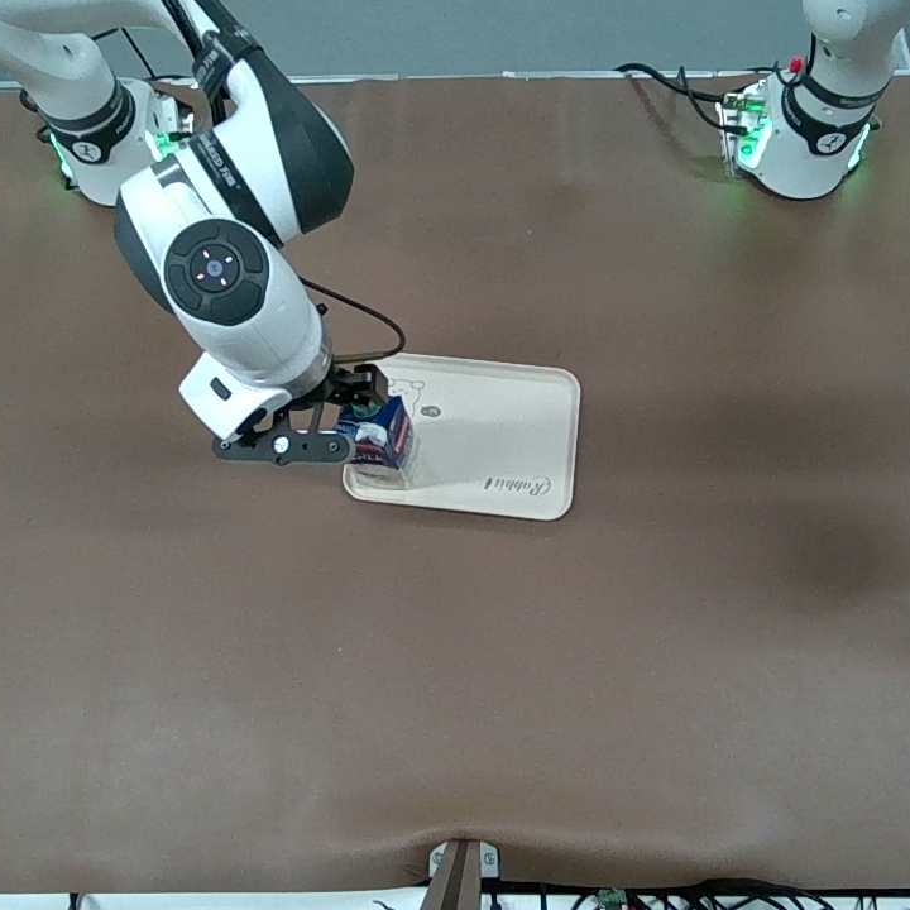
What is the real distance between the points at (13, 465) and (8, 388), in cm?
11.9
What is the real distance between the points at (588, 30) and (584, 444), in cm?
179.0
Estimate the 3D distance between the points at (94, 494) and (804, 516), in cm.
94.6
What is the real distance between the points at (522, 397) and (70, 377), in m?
0.643
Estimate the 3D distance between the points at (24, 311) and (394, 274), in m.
0.546
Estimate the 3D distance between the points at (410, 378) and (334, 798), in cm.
55.1
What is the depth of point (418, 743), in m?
1.005
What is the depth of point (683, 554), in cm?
107.3
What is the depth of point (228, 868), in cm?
96.1
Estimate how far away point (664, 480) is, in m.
1.108
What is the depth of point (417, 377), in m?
1.169
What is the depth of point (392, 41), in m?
2.419
